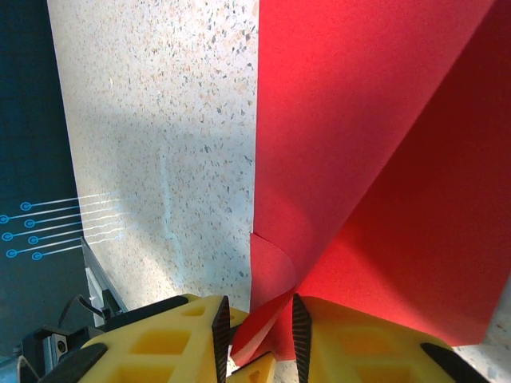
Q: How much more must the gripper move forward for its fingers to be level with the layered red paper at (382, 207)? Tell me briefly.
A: 1.9 cm.
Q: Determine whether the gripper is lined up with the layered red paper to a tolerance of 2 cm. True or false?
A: false
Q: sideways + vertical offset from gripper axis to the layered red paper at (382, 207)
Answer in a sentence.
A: Move 3.8 cm to the right and 2.5 cm up.
